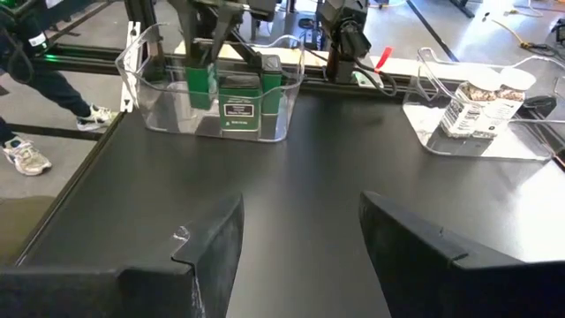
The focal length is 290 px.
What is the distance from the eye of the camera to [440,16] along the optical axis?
11.642 feet

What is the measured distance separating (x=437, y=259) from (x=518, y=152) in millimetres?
551

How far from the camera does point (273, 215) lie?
14.01 inches

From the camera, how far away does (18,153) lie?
133.7 centimetres

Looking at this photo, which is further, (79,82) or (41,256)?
(79,82)

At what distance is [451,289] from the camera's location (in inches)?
2.31

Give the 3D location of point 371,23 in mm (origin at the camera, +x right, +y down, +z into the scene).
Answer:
(1029, -1511, 3241)

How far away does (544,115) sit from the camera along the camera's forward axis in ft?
1.817

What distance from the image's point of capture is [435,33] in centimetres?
313.1

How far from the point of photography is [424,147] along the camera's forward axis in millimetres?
469

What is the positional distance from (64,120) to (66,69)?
54.19 inches

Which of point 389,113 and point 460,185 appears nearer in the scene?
point 460,185

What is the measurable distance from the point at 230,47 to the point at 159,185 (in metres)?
0.306

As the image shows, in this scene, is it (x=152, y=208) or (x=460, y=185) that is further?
(x=460, y=185)

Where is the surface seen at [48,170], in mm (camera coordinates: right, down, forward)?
(-1141, 66, 1396)

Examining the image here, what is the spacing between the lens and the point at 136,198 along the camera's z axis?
35.7 cm

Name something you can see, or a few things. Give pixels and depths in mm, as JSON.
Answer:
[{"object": "green-labelled jar", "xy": [240, 105], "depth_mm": 414}]

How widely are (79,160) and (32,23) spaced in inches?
44.06
